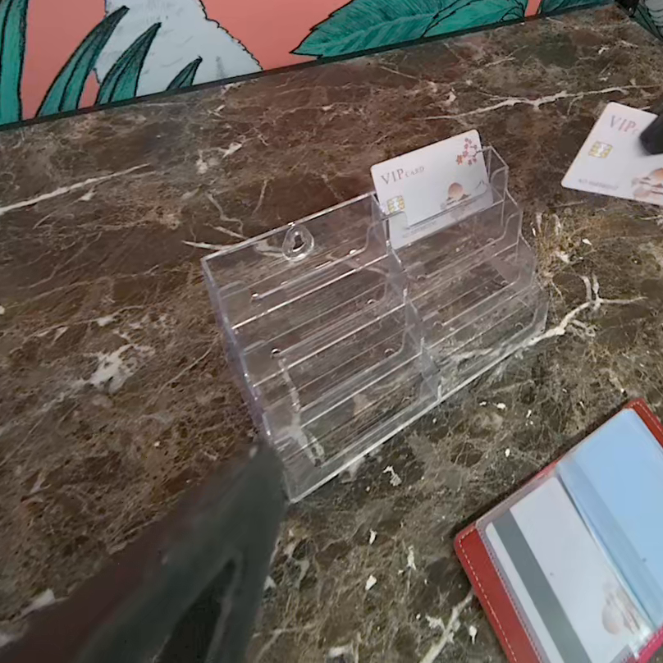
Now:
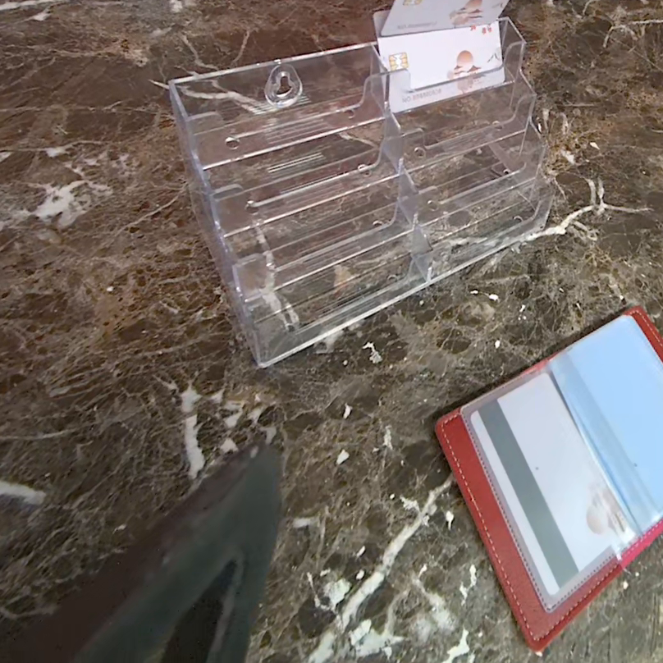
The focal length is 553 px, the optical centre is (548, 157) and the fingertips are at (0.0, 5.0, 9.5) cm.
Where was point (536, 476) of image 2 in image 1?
[551, 581]
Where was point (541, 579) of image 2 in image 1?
out of view
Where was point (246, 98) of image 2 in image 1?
[265, 246]
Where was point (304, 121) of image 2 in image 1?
[317, 271]
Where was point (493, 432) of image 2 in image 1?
[508, 541]
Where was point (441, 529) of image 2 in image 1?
[465, 645]
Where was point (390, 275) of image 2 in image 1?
[405, 397]
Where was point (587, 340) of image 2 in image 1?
[592, 438]
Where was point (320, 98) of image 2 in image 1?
[330, 246]
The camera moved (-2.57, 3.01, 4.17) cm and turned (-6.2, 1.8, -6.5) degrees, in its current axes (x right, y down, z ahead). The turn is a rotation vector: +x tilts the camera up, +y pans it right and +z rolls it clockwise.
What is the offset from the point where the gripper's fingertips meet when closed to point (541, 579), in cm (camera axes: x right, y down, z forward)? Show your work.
Match in image 1: out of view, so can't triangulate
Estimated depth ≈ 26.4 cm
Right of the camera ≈ -0.3 cm
Down from the camera ≈ 18.9 cm
From the fingertips = (right, down, depth) - fingertips = (-0.3, 18.9, 26.4) - (0.0, 5.0, 9.5) = (-0.3, 13.9, 16.9) cm
Between the fingers? no
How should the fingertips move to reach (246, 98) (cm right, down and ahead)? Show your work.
Match in image 1: (265, 246)
Lens distortion: small, but non-square pixels can throw off triangulation
Estimated depth ≈ 27.7 cm
Right of the camera ≈ -15.1 cm
Down from the camera ≈ -2.8 cm
From the fingertips = (right, down, depth) - fingertips = (-15.1, -2.8, 27.7) - (0.0, 5.0, 9.5) = (-15.1, -7.8, 18.2) cm
Between the fingers? no
